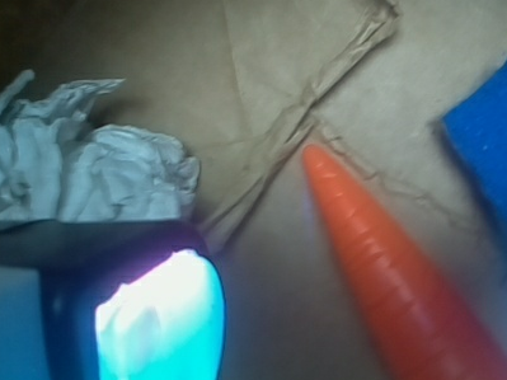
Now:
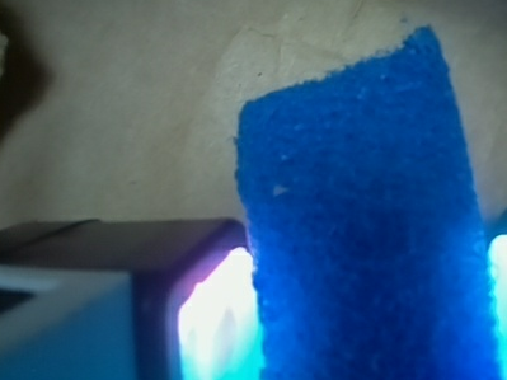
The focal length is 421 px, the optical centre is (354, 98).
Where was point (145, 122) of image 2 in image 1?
[448, 70]
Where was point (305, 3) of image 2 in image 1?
out of view
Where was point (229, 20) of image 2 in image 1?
[501, 22]
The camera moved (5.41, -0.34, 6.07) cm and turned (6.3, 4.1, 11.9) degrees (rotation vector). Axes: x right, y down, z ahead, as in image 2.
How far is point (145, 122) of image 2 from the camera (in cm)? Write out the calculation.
In image 1: (448, 70)
Lens distortion: small
With the camera's turn undone = (448, 70) rotated by (-6.3, -4.1, -11.9) degrees = (414, 101)
Disparity in x = 414 − 145 = 269 px
Pixels from centre = 414 − 354 = 60 px
Depth = (focal length × move right − pixels from centre × move ahead) ÷ disparity = (421 × 5.41 − 60 × 6.07) ÷ 269 = (2277.61 − 364.2) ÷ 269 = 1913.41 ÷ 269 = 7.1 cm
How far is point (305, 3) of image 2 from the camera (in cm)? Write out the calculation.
In image 1: out of view, so can't triangulate
Estimated depth ≈ 7.3 cm
